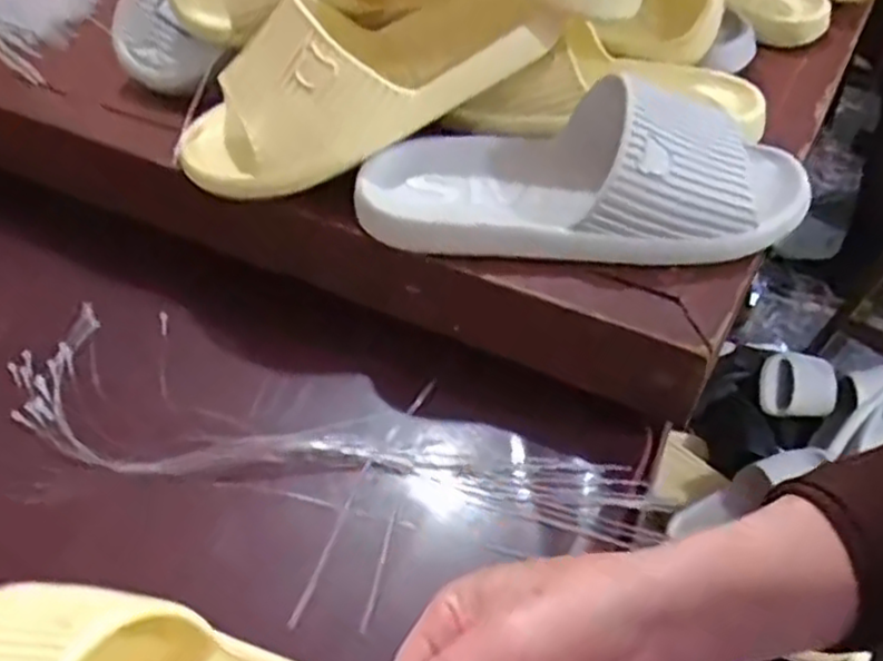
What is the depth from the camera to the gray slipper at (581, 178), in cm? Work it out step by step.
Edge pixels: (360, 167), (810, 190)
True size across the line of sight ~ 26.6 cm
Apparent size = sqrt((810 - 360)**2 + (190 - 167)**2) = 451 px
Focal length ~ 820 px
Depth = focal length * true size / apparent size = 820 * 26.6 / 451 = 48.4 cm
